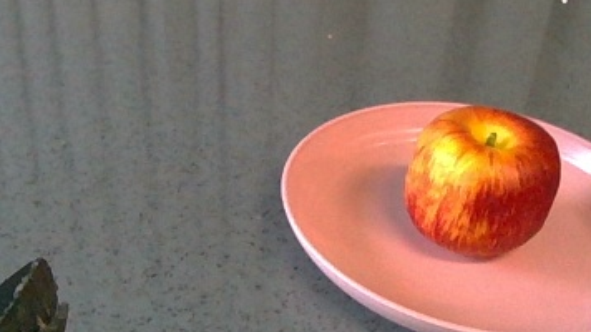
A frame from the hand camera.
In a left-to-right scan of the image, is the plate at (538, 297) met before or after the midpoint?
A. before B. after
B
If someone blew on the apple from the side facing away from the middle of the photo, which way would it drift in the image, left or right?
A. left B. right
A
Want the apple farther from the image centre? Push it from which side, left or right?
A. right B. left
B
